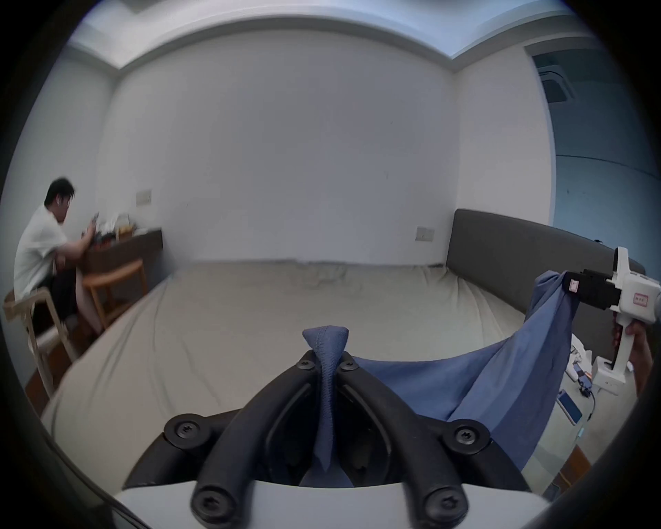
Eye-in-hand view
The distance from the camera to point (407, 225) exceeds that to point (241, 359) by 88.9 centimetres.
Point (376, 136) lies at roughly 113.1 centimetres from the camera.
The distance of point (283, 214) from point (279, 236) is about 14.8 centimetres.
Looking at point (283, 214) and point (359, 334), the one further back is point (283, 214).
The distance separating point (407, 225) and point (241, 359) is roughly 133.5 centimetres.
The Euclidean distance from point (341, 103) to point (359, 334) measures 137.6 centimetres.
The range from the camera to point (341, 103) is 101.8 centimetres.
